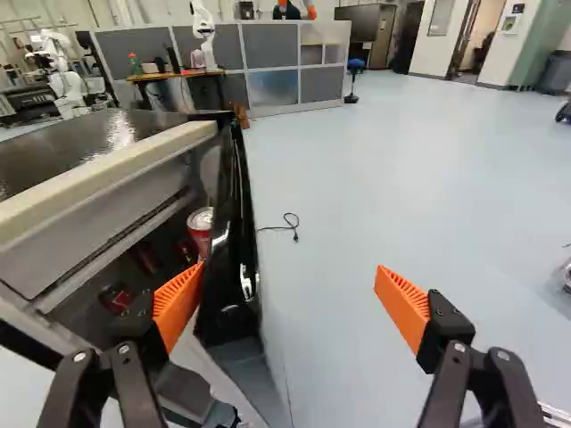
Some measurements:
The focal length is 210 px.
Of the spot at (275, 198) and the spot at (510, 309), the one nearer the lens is the spot at (510, 309).
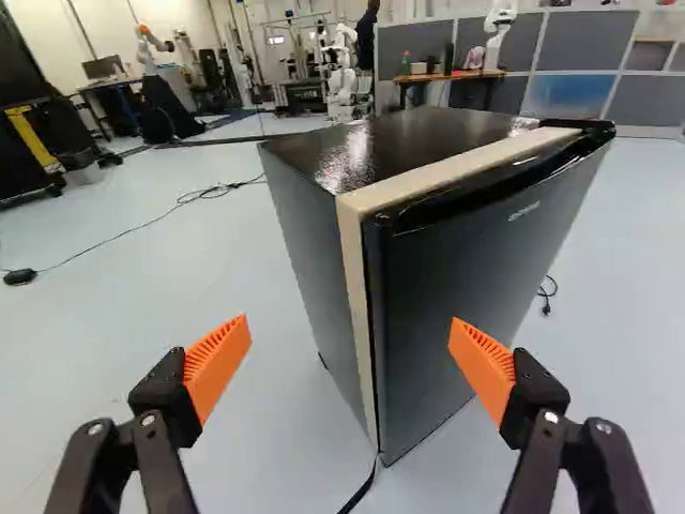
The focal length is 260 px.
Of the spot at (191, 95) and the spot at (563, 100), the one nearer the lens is the spot at (563, 100).
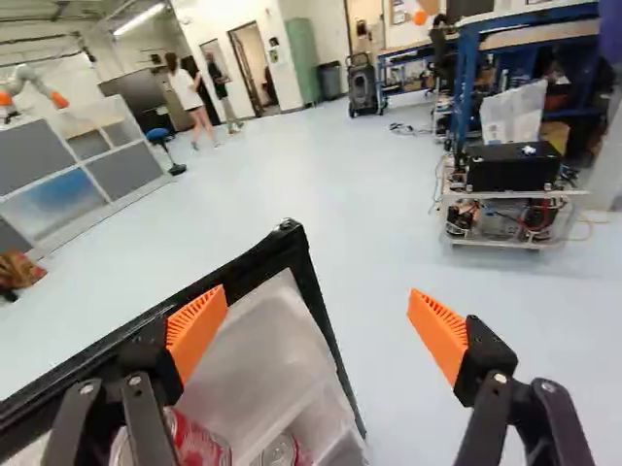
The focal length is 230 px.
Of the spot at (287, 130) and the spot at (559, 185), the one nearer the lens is the spot at (559, 185).
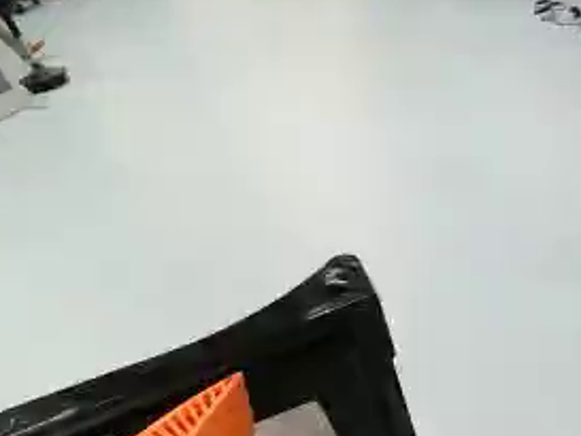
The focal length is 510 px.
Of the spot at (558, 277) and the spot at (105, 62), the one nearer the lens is the spot at (558, 277).
